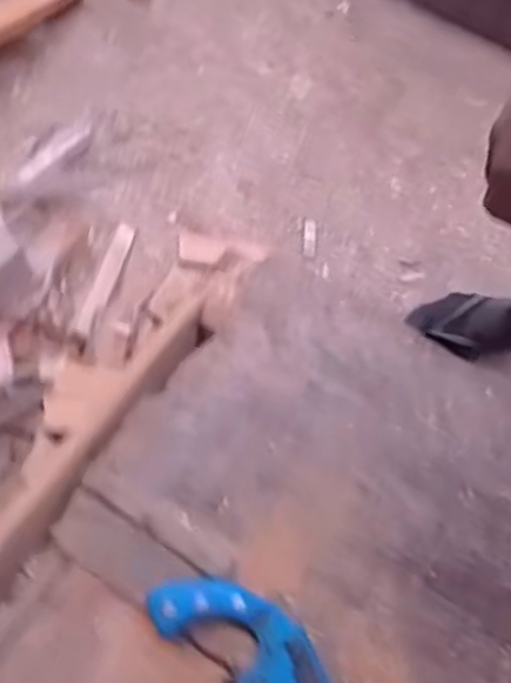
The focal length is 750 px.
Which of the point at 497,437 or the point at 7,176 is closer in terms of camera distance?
the point at 497,437

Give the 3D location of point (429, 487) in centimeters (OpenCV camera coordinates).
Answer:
(16.0, 13.5, 68.1)

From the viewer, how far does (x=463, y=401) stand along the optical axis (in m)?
0.716

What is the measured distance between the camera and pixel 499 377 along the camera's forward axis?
1457 millimetres

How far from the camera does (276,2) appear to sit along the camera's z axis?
5.786ft

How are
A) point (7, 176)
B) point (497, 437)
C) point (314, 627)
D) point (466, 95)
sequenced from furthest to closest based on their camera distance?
point (466, 95), point (7, 176), point (497, 437), point (314, 627)

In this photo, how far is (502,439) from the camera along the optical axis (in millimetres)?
703

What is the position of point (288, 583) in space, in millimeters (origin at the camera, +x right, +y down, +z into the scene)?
(29, 212, 641)

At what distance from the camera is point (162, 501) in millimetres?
668

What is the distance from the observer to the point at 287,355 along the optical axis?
0.730 meters

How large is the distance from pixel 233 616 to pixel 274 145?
123.8 cm

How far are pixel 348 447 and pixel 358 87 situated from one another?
1.225 meters

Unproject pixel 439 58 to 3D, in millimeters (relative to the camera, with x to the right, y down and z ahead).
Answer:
(425, -644, 1796)

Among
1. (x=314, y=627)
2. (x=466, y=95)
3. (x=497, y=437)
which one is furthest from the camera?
(x=466, y=95)

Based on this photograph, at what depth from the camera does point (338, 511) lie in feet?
2.204

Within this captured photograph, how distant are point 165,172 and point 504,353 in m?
0.775

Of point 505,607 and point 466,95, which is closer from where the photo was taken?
point 505,607

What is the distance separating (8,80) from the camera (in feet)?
5.644

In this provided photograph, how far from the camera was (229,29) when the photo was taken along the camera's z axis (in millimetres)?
1737

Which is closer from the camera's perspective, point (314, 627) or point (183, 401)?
point (314, 627)

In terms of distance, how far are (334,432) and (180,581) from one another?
19.7 centimetres

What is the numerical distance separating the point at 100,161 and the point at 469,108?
2.649 feet

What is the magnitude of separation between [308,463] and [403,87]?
1262mm
